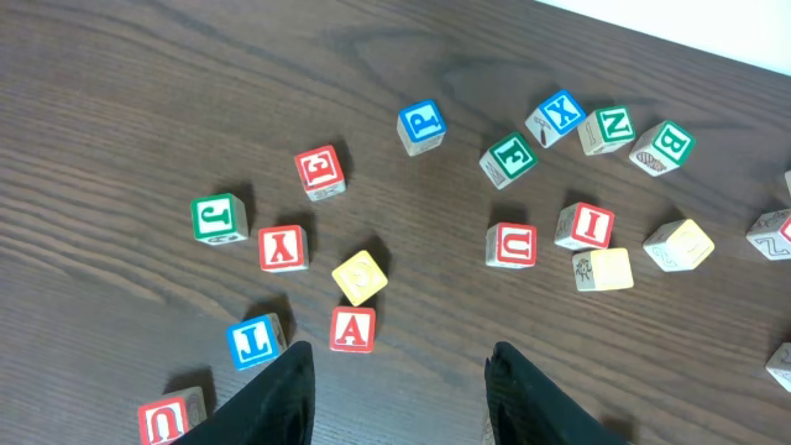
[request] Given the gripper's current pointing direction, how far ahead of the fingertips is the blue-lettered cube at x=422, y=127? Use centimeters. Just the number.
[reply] 24.0
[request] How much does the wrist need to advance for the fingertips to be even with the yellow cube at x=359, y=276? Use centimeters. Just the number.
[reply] 17.0
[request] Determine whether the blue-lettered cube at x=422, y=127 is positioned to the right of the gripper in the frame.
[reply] yes
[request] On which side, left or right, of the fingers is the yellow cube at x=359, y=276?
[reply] left
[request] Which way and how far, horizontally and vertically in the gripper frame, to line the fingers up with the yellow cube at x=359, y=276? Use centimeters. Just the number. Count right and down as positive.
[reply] [-2.8, 8.8]
